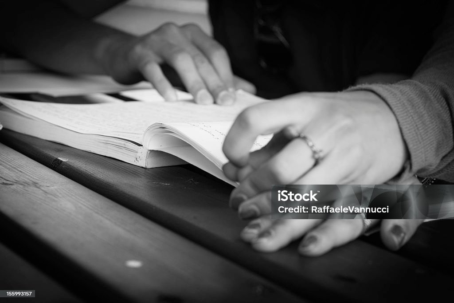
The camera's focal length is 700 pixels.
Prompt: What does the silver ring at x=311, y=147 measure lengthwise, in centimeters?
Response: 1.9 cm

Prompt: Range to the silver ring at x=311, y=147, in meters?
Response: 0.401 m

